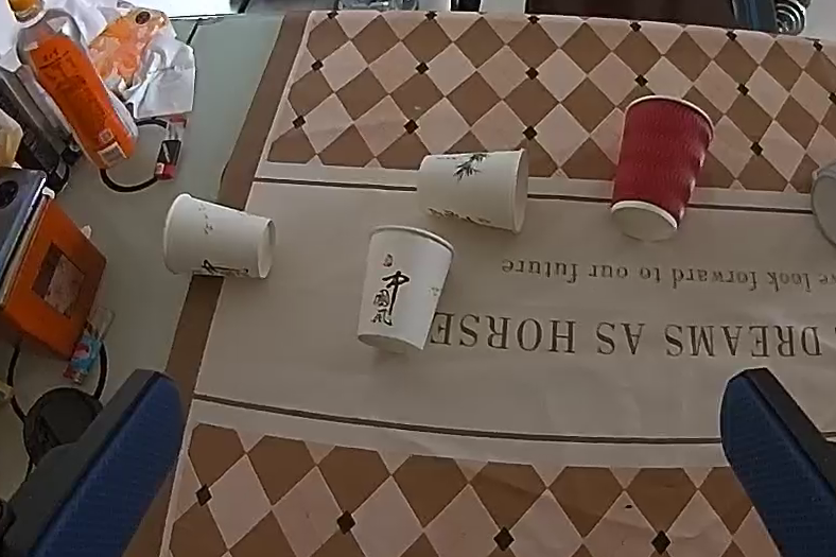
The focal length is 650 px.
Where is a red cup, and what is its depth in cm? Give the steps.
Position in the image: (660, 167)
Opposite edges: (644, 240), (673, 98)
Apparent span = sqrt((673 - 644)^2 + (240 - 98)^2) = 145 px
True span: about 13.0 cm
Distance from the camera = focal length * true span / apparent span = 650 * 13.0 / 145 = 58.3 cm
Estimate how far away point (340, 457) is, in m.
0.478
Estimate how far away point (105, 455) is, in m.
0.084
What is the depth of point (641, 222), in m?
0.549
